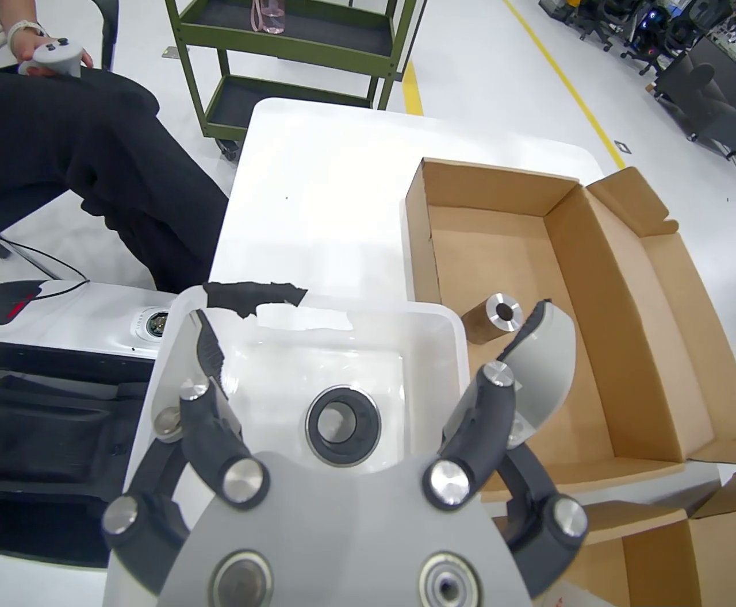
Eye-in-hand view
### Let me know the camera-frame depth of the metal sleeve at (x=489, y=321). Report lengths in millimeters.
249 mm.

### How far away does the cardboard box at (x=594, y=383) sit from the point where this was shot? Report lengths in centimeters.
28.6 cm.

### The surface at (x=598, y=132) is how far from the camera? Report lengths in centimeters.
167.3 cm.

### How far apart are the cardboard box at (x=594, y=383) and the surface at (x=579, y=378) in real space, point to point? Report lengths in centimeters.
1.9 cm.

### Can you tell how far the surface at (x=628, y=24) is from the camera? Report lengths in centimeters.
250.2 cm.

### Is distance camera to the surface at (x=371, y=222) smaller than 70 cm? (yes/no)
Yes.

